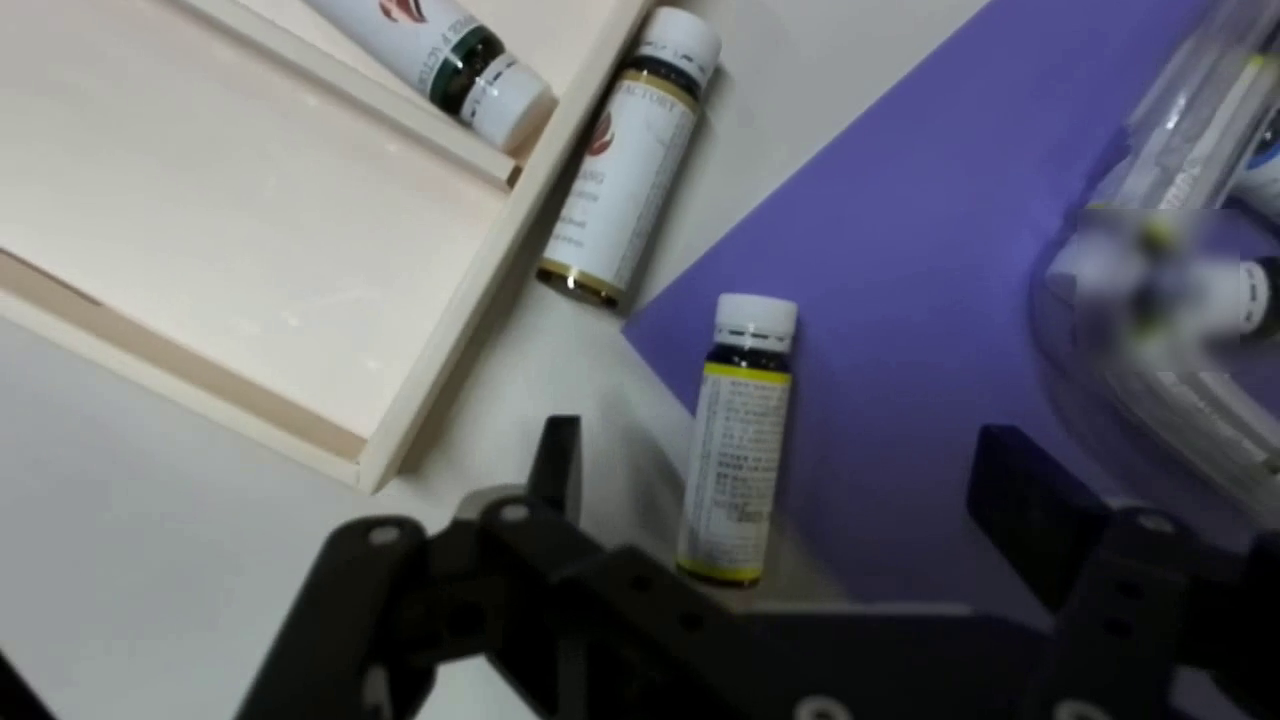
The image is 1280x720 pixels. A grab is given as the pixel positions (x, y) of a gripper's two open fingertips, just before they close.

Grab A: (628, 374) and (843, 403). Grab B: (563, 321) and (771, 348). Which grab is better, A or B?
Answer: A

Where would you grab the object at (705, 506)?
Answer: [[651, 424], [809, 444]]

